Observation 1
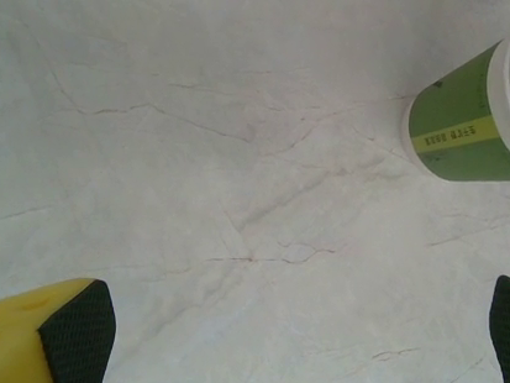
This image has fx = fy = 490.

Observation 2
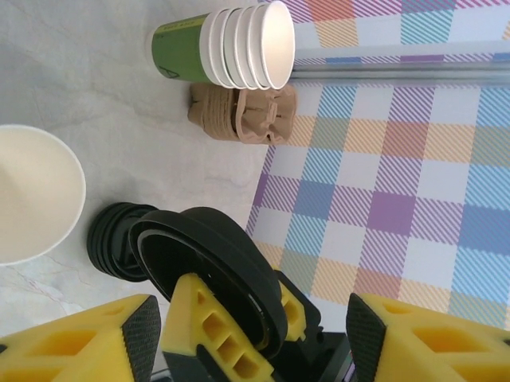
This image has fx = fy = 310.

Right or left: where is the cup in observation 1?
right
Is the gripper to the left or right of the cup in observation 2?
right
